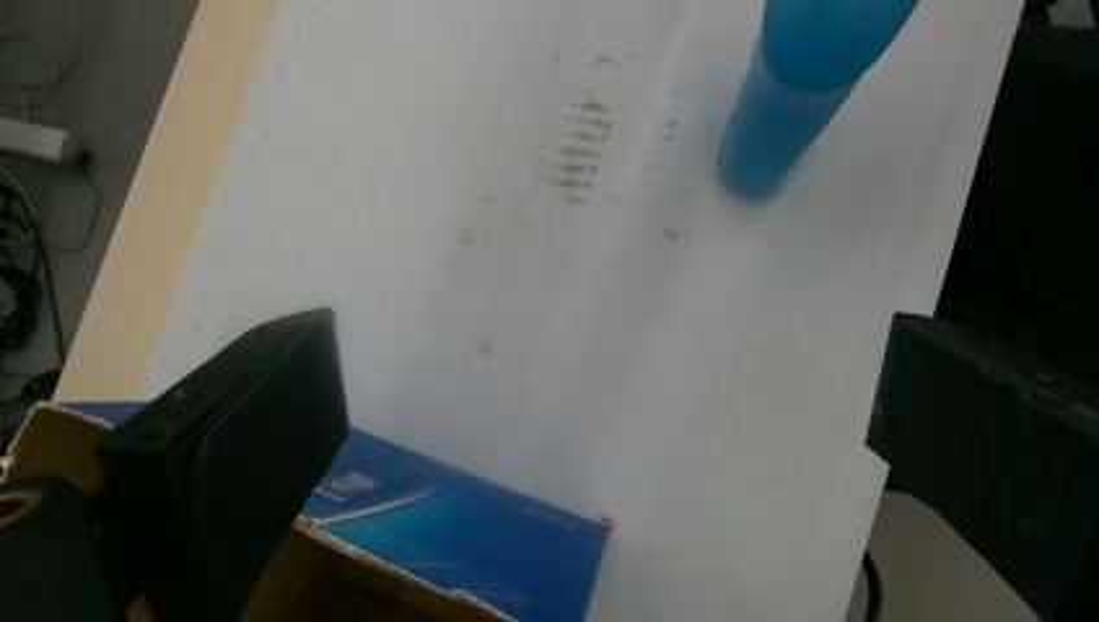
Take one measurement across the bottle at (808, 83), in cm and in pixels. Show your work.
Physical size ~ 4.3 cm
Endpoints: (758, 44), (838, 106)
Size in pixels = sqrt((838 - 758)**2 + (106 - 44)**2) = 101 px
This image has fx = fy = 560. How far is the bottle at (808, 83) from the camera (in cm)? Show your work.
Depth = focal length * physical size / size in pixels = 560 * 4.3 / 101 = 23.8 cm
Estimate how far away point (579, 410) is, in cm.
36.1
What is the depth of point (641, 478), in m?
0.350
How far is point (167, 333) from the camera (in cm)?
41.8
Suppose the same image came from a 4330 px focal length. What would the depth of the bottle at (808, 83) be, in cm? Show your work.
Depth = focal length * physical size / size in pixels = 4330 * 4.3 / 101 = 184.3 cm
